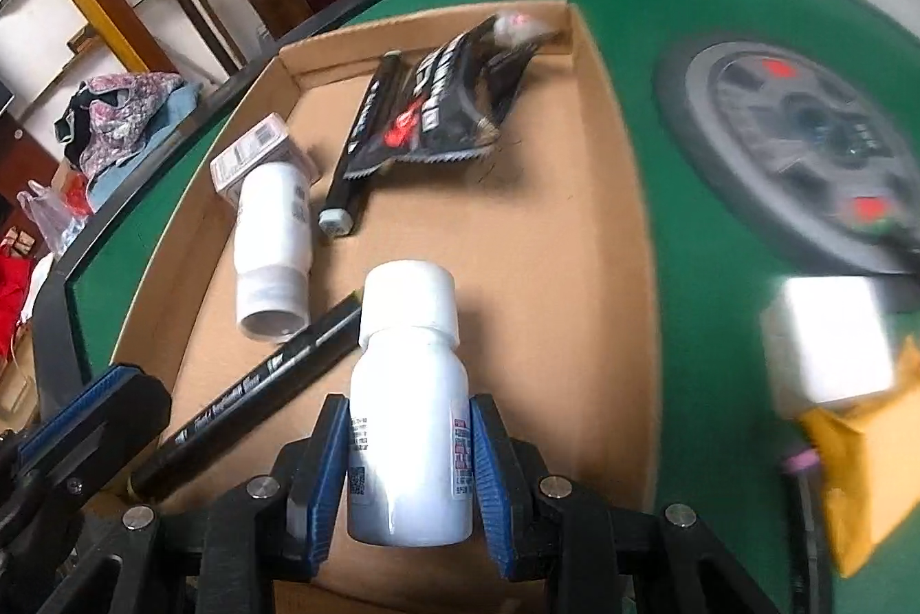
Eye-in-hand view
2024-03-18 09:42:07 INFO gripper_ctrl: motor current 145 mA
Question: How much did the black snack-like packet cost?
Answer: I can't tell its price from a photo.

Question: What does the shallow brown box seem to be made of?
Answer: Cardboard.

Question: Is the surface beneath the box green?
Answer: Yes, it's green.

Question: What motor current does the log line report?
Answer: The log line reports a motor current of 145 mA.

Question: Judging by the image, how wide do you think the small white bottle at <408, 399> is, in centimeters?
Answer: Approximately 3.2 cm

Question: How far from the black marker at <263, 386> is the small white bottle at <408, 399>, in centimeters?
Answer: Approximately 7.0 cm

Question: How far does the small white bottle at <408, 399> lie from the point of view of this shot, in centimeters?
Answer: Approximately 10.6 cm

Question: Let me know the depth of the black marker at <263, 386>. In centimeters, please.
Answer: Approximately 15.0 cm

